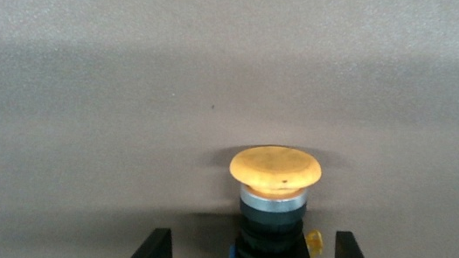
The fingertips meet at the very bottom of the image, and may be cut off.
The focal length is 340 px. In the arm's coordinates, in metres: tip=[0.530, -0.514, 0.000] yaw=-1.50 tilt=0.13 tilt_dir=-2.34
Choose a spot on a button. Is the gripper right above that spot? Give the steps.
Button: at (272, 238)
Where the gripper would land: (253, 255)
Error right in the picture ≈ 0.008 m
Error up in the picture ≈ 0.018 m
Picture right, in the arm's axes = (cos(yaw), sin(yaw)) = (cos(-1.50), sin(-1.50)) = (0.071, -0.997)
Picture up, in the arm's axes = (-sin(yaw), cos(yaw)) = (0.997, 0.071)
Move = error right * picture right + error up * picture up = 0.008 * (0.071, -0.997) + 0.018 * (0.997, 0.071) = (0.019, -0.007) m
New position = tip + move = (0.530, -0.514) + (0.019, -0.007) = (0.549, -0.521) m
Distance to move = sqrt(0.019^2 + (-0.007)^2) = 0.02025 m
Lined up (within 0.02 m)? 0.02025 >= 0.02, so no
